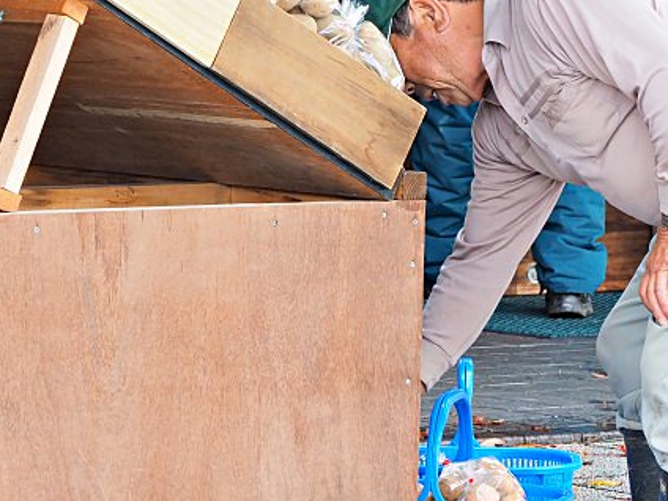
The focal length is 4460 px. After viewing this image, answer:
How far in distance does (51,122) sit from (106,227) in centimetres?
114

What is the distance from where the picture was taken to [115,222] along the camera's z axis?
260 inches

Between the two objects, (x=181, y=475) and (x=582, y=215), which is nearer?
(x=181, y=475)

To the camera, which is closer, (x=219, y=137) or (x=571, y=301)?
(x=219, y=137)

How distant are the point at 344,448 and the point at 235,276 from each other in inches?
14.6

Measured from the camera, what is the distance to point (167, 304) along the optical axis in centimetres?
667

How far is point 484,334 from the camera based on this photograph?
42.4 ft

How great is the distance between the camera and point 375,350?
695cm

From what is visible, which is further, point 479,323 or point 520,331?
point 520,331

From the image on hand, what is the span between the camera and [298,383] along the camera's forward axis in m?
6.85

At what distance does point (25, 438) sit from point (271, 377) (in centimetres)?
46

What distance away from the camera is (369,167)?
22.8 feet

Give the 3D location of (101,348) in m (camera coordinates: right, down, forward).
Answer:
(-0.34, 0.15, 6.60)

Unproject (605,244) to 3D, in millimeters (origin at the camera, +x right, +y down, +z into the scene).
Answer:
(896, -18, 14743)

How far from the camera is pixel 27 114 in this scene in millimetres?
6544

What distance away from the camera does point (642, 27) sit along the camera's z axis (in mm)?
6894

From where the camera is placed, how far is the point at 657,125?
689 centimetres

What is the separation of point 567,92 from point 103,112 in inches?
31.3

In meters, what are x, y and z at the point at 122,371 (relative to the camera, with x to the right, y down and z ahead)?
(-0.32, 0.18, 6.63)

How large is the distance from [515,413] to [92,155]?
2.96 m

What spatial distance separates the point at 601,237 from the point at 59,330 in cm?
790
